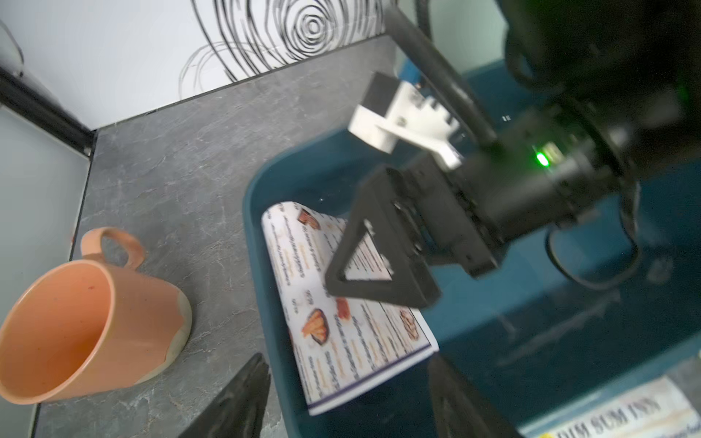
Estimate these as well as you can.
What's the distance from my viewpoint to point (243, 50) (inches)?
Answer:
15.9 inches.
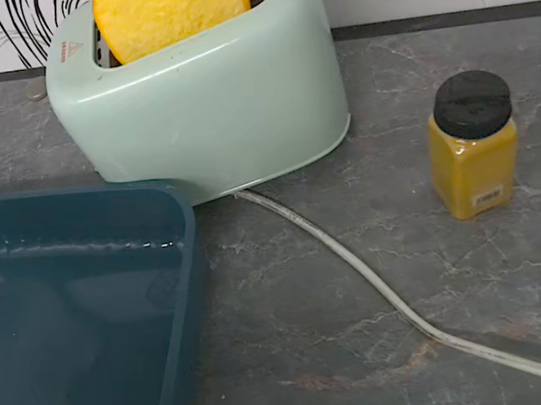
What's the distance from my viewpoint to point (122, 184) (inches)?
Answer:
18.0 inches.
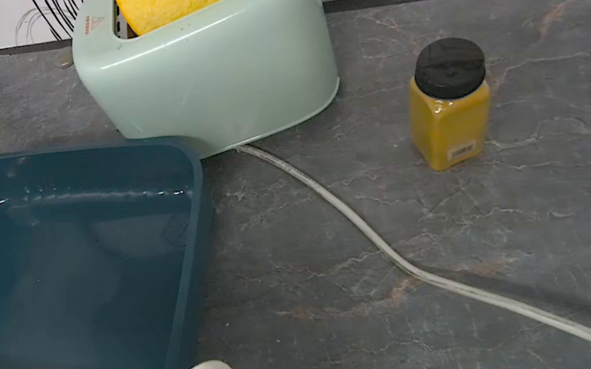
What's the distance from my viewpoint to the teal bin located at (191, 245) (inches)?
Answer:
14.9 inches.
